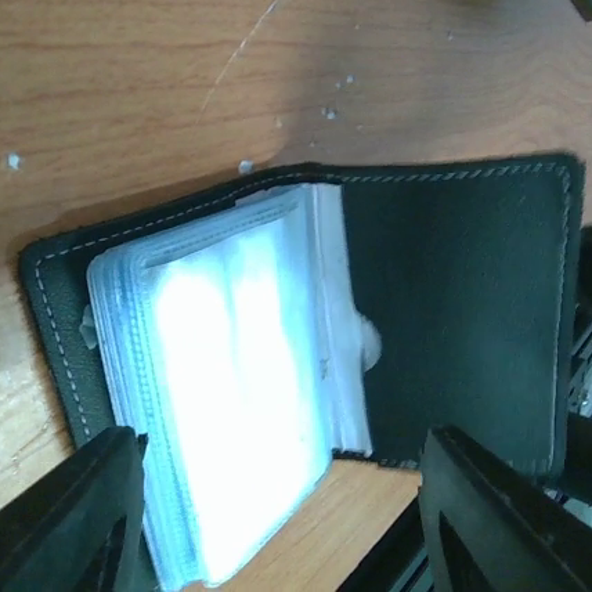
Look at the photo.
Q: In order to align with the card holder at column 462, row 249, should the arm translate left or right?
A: Right.
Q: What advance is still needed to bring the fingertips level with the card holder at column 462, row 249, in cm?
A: 6.1 centimeters.
